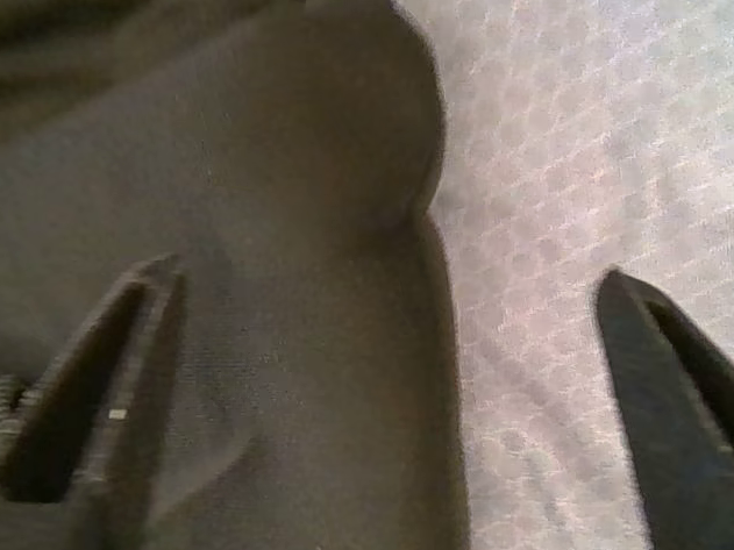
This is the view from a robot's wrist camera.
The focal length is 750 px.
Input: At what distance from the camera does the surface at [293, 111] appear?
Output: ~141 mm.
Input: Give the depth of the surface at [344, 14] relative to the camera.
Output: ~148 mm.
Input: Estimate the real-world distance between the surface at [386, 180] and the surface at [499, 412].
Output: ~74 mm.
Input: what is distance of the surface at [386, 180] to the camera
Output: ~152 mm.
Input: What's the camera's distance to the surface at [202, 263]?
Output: ~149 mm.
